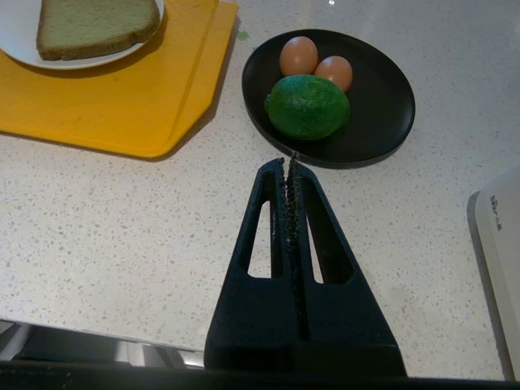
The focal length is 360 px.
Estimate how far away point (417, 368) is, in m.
0.30
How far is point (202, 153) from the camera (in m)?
0.38
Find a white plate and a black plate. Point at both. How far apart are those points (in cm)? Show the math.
White plate: at (6, 23), depth ≈ 41.2 cm
Black plate: at (387, 107), depth ≈ 41.8 cm
Offset across the image ≈ 45.4 cm
Depth offset = 41.8 - 41.2 = 0.6 cm
Distance = sqrt(offset across the image^2 + depth offset^2) = sqrt(45.4^2 + 0.6^2) = 45.4 cm
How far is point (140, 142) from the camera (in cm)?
37.2
